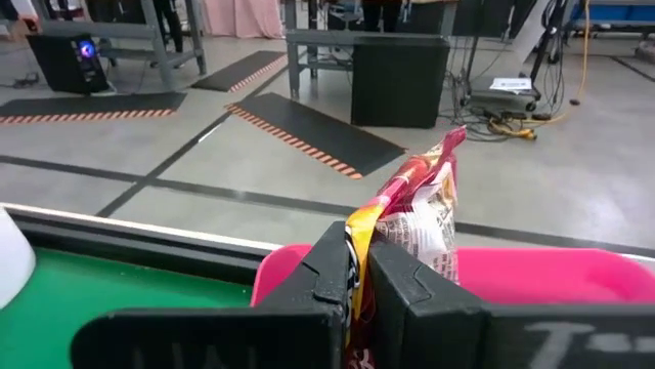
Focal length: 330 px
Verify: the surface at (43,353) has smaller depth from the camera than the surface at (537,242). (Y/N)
Y

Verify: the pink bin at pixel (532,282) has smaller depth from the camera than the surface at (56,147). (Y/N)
Y

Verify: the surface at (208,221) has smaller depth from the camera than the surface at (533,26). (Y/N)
Y

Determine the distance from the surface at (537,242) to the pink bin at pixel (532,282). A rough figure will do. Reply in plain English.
Looks like 1.6 m.

